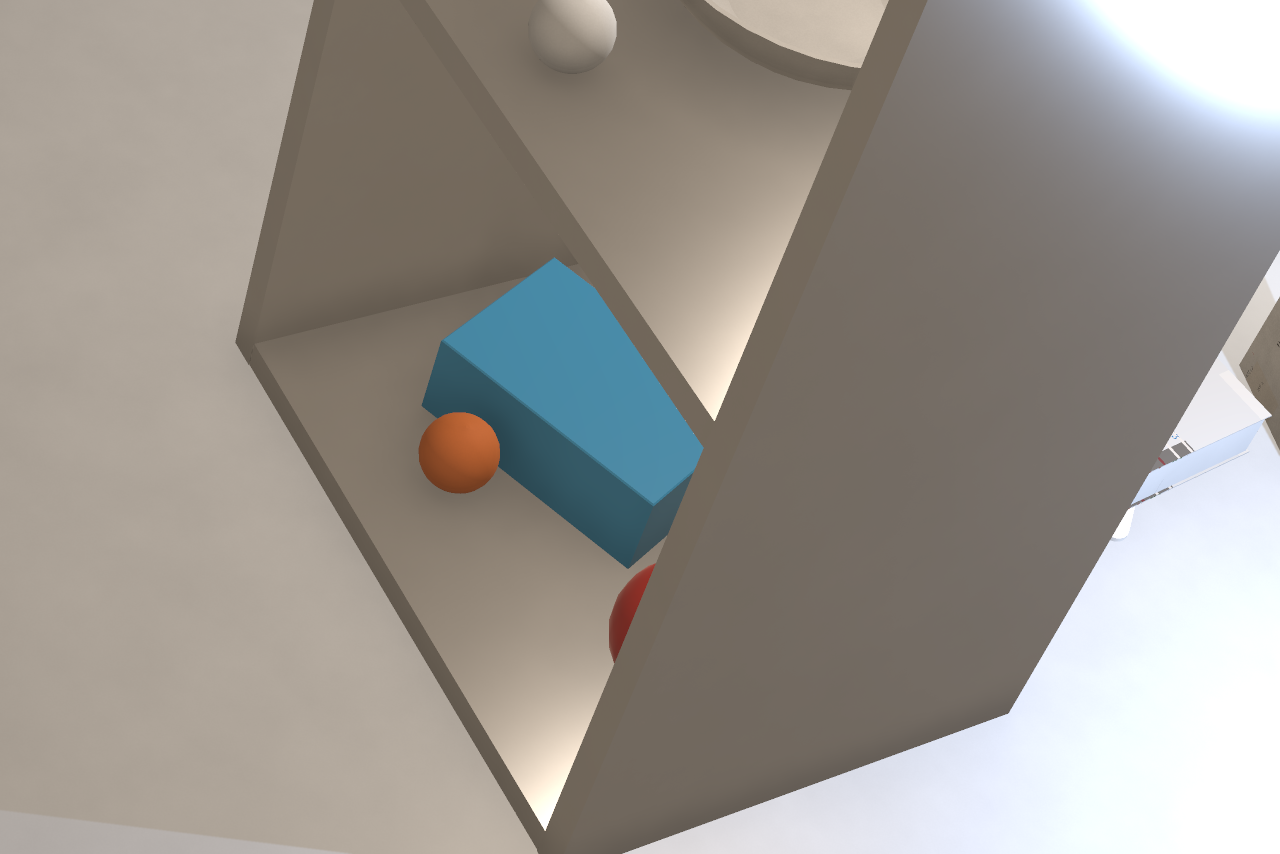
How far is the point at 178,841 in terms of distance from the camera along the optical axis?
4.752 feet

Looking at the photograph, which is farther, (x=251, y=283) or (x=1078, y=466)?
(x=251, y=283)

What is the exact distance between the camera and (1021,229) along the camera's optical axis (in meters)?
1.231

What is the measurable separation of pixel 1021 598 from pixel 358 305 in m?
0.403

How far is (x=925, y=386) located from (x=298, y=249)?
0.435 metres

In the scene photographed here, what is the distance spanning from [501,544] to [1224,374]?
46.9 cm

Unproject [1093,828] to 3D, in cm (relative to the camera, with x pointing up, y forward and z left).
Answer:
(-21.0, 159.3, -23.7)

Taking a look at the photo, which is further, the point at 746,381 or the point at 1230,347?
the point at 1230,347

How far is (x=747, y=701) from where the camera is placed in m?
1.445

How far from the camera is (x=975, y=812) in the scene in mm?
1580

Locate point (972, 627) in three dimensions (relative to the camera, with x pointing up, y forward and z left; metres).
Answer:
(-0.100, 1.516, -0.165)

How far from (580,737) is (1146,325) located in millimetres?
366

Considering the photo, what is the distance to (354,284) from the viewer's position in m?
1.648

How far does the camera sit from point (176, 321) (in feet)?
5.453

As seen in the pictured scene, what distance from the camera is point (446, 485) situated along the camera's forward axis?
1.588 metres

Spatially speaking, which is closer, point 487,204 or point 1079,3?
point 1079,3

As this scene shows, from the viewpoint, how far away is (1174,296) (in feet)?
4.423

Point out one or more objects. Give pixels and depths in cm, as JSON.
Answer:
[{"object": "ball", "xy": [459, 452], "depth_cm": 157.9}]
